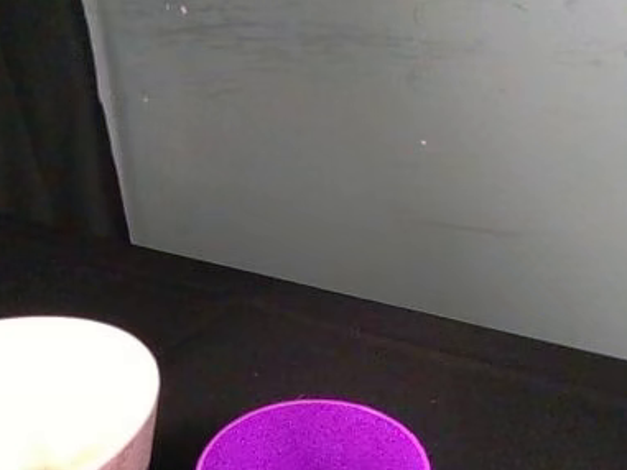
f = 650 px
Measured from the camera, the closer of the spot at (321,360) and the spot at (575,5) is the spot at (321,360).
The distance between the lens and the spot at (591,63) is 60.1 centimetres.
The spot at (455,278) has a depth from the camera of 73.6 centimetres.
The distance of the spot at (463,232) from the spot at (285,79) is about 26.9 centimetres.
